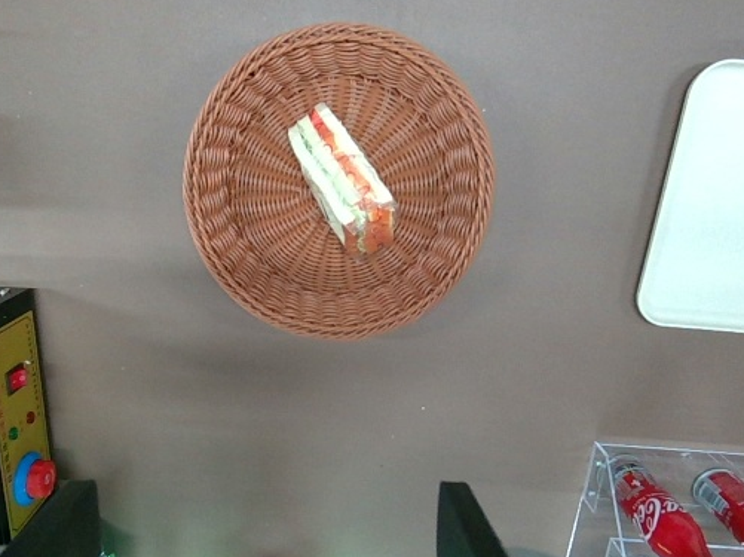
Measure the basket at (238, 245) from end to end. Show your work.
Physical size ≈ 29.1 cm
Edge pixels: (338, 24), (338, 337)
Size in pixels = 337 − 24 = 313 px
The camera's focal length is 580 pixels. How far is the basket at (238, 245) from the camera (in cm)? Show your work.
Depth = focal length × physical size ÷ size in pixels = 580 × 29.1 ÷ 313 = 53.9 cm
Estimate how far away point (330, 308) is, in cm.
59.9
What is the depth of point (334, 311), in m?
0.598
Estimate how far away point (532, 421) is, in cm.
66.1
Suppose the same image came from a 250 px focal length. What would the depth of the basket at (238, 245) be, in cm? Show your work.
Depth = focal length × physical size ÷ size in pixels = 250 × 29.1 ÷ 313 = 23.2 cm
